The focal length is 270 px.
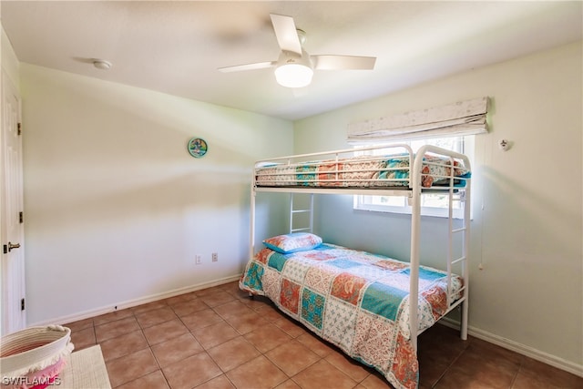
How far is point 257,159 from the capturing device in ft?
12.5

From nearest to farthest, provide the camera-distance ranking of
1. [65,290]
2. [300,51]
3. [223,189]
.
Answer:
[300,51] < [65,290] < [223,189]

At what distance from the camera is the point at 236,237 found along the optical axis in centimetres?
360

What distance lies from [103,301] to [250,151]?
2376 millimetres

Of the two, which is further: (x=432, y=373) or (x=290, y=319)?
(x=290, y=319)

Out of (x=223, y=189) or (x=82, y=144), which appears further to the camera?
(x=223, y=189)

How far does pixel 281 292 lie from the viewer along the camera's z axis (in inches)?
103

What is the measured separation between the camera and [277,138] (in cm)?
403

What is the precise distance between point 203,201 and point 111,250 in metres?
1.07

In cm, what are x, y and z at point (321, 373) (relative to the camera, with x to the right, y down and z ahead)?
(21, 124, 184)

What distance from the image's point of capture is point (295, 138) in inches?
165

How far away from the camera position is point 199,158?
3.27 meters

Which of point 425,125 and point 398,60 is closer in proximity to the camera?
point 398,60

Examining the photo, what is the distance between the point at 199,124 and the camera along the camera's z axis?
10.7ft

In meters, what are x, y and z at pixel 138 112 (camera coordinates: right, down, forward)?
(-1.63, -0.87, 2.82)

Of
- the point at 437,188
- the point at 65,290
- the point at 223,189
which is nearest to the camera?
the point at 437,188

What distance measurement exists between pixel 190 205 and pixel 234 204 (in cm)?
58

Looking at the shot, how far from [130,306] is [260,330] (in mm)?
1481

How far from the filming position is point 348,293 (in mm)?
2043

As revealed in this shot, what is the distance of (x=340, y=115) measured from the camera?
345 centimetres

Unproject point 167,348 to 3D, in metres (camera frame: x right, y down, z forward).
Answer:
(-0.99, 1.22, 2.11)

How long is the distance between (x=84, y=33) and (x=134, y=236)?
187 cm

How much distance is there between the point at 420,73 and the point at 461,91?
398 millimetres
